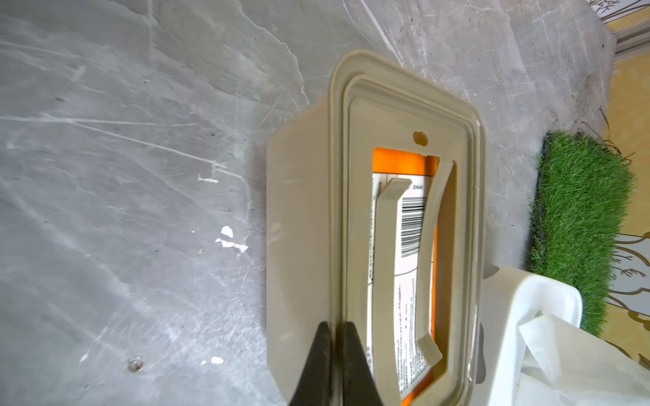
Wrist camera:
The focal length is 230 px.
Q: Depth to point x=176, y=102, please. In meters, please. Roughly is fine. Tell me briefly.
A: I'd estimate 0.16 meters.
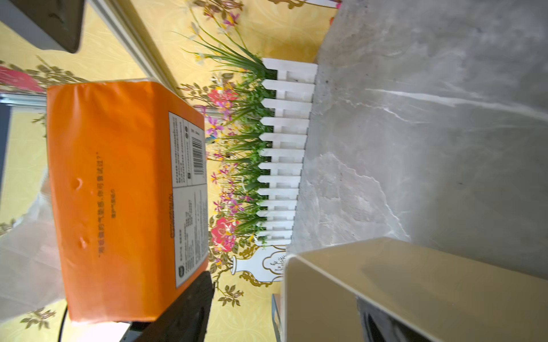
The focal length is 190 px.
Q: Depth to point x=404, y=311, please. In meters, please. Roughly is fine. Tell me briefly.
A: I'd estimate 0.07 meters.
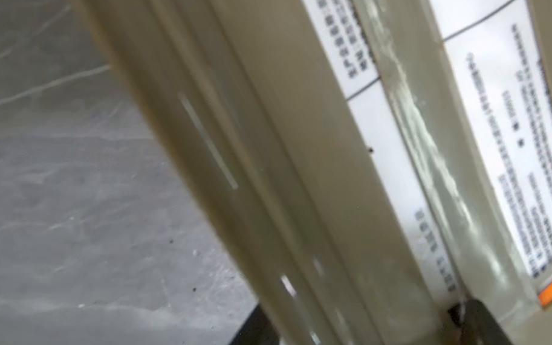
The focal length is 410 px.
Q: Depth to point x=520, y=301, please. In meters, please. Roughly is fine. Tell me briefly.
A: I'd estimate 0.10 meters.
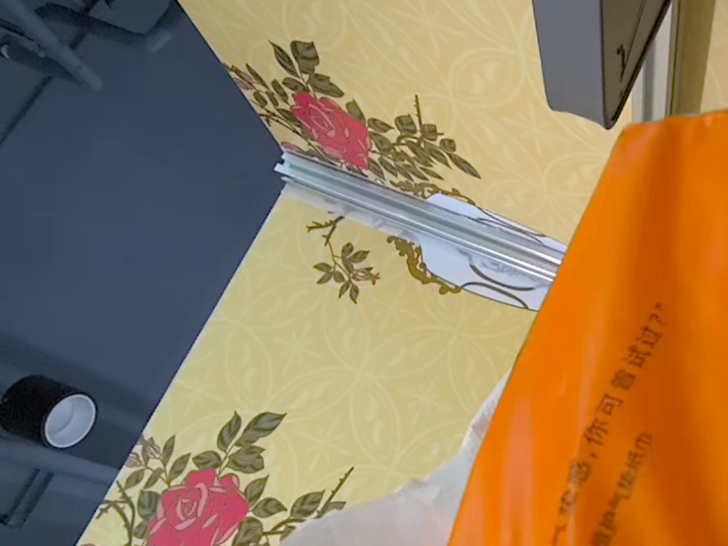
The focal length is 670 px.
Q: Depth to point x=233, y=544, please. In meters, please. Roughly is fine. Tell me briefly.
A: I'd estimate 0.84 meters.
